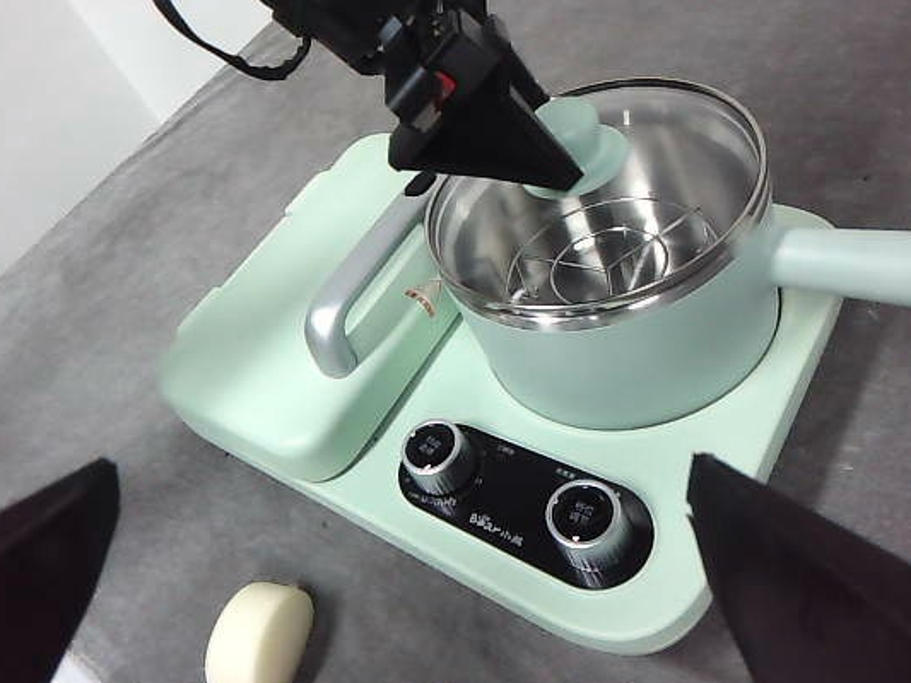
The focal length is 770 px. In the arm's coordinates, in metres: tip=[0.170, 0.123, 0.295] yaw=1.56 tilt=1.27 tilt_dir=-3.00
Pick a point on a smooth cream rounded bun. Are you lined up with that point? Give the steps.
Smooth cream rounded bun: pixel (260, 630)
Going straight down, the gripper lands: below the picture
Offset right in the picture ≈ -0.183 m
Offset up in the picture ≈ 0.115 m
Picture right, in the arm's axes = (cos(yaw), sin(yaw)) = (cos(1.56), sin(1.56)) = (0.011, 1.000)
Picture up, in the arm's axes = (-sin(yaw), cos(yaw)) = (-1.000, 0.011)
Move = offset right × picture right + offset up × picture up = -0.183 × (0.011, 1.000) + 0.115 × (-1.000, 0.011) = (-0.117, -0.182) m
New position = tip + move = (0.170, 0.123) + (-0.117, -0.182) = (0.053, -0.059) m
Length of the move = √((-0.117)² + (-0.182)²) = 0.216 m
Lined up (within 0.02 m)? 0.216 ≥ 0.02, so no
